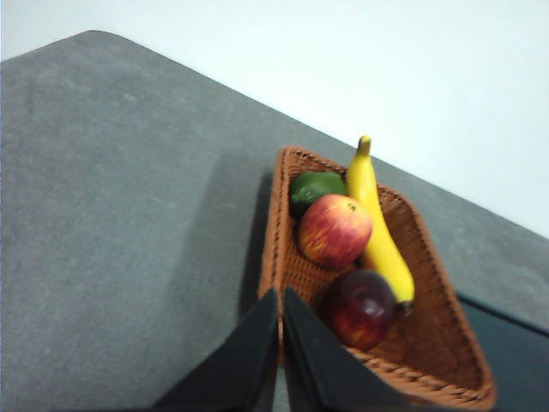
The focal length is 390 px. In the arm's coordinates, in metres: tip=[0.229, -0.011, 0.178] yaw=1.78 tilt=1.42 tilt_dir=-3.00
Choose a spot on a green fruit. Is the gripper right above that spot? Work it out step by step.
Green fruit: pixel (315, 190)
Where the gripper would land: below the picture
Offset right in the picture ≈ 0.077 m
Offset up in the picture ≈ 0.282 m
Picture right, in the arm's axes = (cos(yaw), sin(yaw)) = (cos(1.78), sin(1.78)) = (-0.208, 0.978)
Picture up, in the arm's axes = (-sin(yaw), cos(yaw)) = (-0.978, -0.208)
Move = offset right × picture right + offset up × picture up = 0.077 × (-0.208, 0.978) + 0.282 × (-0.978, -0.208) = (-0.292, 0.017) m
Goal = tip + move = (0.229, -0.011) + (-0.292, 0.017) = (-0.063, 0.006) m
Distance to move = √((-0.292)² + 0.017²) = 0.292 m
Lined up (within 0.02 m)? 0.292 ≥ 0.02, so no
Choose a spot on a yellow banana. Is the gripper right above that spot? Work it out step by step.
Yellow banana: pixel (377, 233)
Where the gripper would land: below the picture
Offset right in the picture ≈ 0.155 m
Offset up in the picture ≈ 0.257 m
Picture right, in the arm's axes = (cos(yaw), sin(yaw)) = (cos(1.78), sin(1.78)) = (-0.208, 0.978)
Picture up, in the arm's axes = (-sin(yaw), cos(yaw)) = (-0.978, -0.208)
Move = offset right × picture right + offset up × picture up = 0.155 × (-0.208, 0.978) + 0.257 × (-0.978, -0.208) = (-0.284, 0.098) m
Goal = tip + move = (0.229, -0.011) + (-0.284, 0.098) = (-0.055, 0.087) m
Distance to move = √((-0.284)² + 0.098²) = 0.300 m
Lined up (within 0.02 m)? 0.300 ≥ 0.02, so no
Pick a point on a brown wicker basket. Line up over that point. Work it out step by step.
Brown wicker basket: pixel (270, 233)
Where the gripper would land: below the picture
Offset right in the picture ≈ 0.029 m
Offset up in the picture ≈ 0.173 m
Picture right, in the arm's axes = (cos(yaw), sin(yaw)) = (cos(1.78), sin(1.78)) = (-0.208, 0.978)
Picture up, in the arm's axes = (-sin(yaw), cos(yaw)) = (-0.978, -0.208)
Move = offset right × picture right + offset up × picture up = 0.029 × (-0.208, 0.978) + 0.173 × (-0.978, -0.208) = (-0.175, -0.008) m
Goal = tip + move = (0.229, -0.011) + (-0.175, -0.008) = (0.054, -0.019) m
Distance to move = √((-0.175)² + (-0.008)²) = 0.175 m
Lined up to begin with (within 0.02 m)? 0.175 ≥ 0.02, so no
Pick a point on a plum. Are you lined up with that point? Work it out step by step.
Plum: pixel (360, 307)
Where the gripper would land: below the picture
Offset right in the picture ≈ 0.107 m
Offset up in the picture ≈ 0.128 m
Picture right, in the arm's axes = (cos(yaw), sin(yaw)) = (cos(1.78), sin(1.78)) = (-0.208, 0.978)
Picture up, in the arm's axes = (-sin(yaw), cos(yaw)) = (-0.978, -0.208)
Move = offset right × picture right + offset up × picture up = 0.107 × (-0.208, 0.978) + 0.128 × (-0.978, -0.208) = (-0.147, 0.078) m
Goal = tip + move = (0.229, -0.011) + (-0.147, 0.078) = (0.082, 0.067) m
Distance to move = √((-0.147)² + 0.078²) = 0.166 m
Lined up (within 0.02 m)? 0.166 ≥ 0.02, so no
